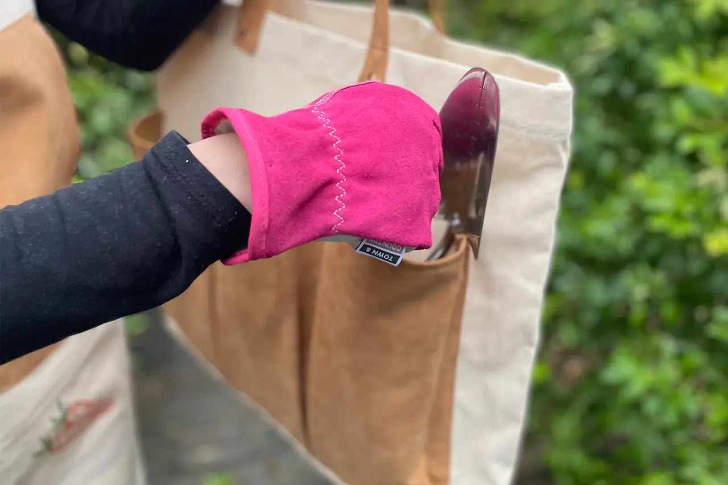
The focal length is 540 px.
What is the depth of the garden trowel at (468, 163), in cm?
46.6
